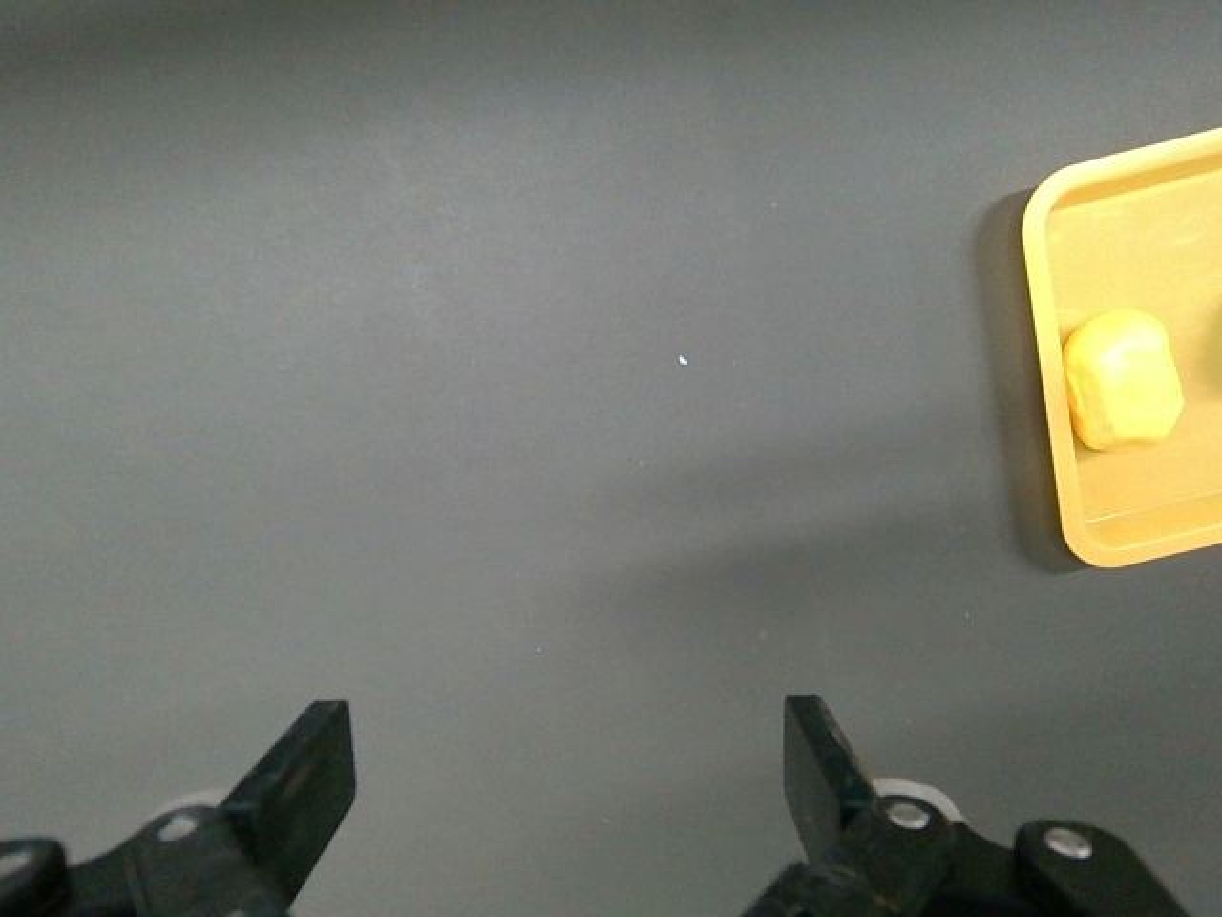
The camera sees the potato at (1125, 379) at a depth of 445 millimetres.
